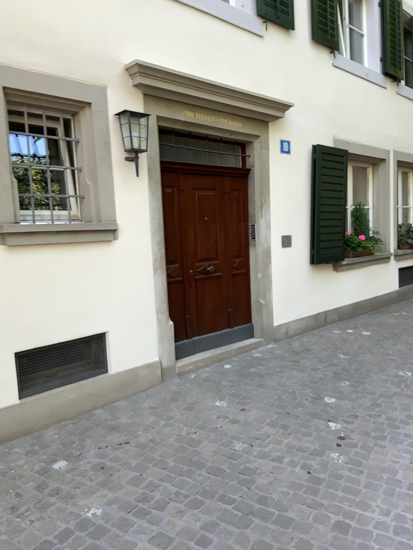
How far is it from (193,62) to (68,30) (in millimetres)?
1315

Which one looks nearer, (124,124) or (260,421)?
(260,421)

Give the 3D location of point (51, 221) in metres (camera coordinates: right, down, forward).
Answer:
(-1.22, -0.41, 3.60)

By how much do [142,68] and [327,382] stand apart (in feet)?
10.4

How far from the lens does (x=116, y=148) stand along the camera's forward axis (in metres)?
3.86

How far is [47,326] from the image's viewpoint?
345 cm

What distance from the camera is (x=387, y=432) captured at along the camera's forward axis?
3.21 meters

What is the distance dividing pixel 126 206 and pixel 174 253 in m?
0.83

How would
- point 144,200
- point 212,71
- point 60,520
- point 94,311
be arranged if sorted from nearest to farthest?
point 60,520
point 94,311
point 144,200
point 212,71

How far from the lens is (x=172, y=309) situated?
462 centimetres

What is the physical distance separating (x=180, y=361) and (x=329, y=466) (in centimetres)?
211

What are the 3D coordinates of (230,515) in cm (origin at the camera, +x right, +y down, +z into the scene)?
(12, 125, 237)

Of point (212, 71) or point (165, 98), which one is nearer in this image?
point (165, 98)

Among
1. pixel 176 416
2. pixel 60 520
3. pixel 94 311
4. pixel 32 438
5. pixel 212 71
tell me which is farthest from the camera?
pixel 212 71

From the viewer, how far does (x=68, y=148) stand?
3.78m

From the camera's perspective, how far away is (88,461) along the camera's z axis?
2.92m

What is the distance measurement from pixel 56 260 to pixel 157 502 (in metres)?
1.91

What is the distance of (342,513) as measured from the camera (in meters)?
2.36

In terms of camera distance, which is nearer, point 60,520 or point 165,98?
point 60,520

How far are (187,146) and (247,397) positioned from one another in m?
2.52

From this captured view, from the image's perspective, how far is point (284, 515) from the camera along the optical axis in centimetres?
236

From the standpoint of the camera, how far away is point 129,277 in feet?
13.2

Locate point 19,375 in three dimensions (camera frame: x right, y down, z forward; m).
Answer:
(-1.44, 0.78, 3.52)
